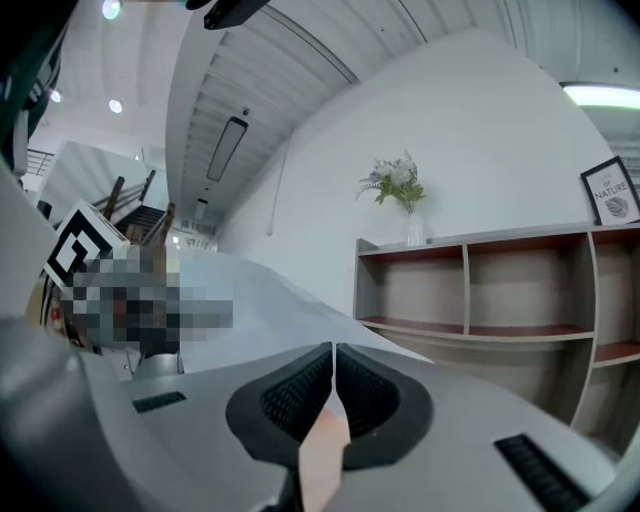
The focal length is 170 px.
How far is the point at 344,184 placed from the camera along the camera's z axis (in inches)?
34.74

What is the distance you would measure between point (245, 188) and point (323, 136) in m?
2.109

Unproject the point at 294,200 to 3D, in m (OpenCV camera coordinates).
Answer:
(-0.202, -0.437, 1.272)

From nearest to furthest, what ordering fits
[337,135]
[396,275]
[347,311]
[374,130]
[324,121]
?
[396,275] < [347,311] < [374,130] < [337,135] < [324,121]

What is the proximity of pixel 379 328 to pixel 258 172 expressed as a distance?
2657 millimetres

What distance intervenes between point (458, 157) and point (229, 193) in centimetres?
373.5

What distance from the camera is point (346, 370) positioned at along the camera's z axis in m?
0.084

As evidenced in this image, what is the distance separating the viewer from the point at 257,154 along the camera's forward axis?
86.50 inches

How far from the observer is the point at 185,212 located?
12.614 feet

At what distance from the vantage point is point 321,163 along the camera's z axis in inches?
43.89

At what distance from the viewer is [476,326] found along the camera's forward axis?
1.104ft

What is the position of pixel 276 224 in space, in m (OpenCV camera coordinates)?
(-0.374, -0.273, 1.419)

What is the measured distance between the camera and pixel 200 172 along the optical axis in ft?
8.157

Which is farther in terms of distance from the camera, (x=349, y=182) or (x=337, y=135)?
(x=337, y=135)

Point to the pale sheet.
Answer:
(253,297)

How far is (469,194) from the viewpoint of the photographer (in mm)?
416

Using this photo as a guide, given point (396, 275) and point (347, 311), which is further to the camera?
point (347, 311)

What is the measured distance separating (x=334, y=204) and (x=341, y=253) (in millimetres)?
297
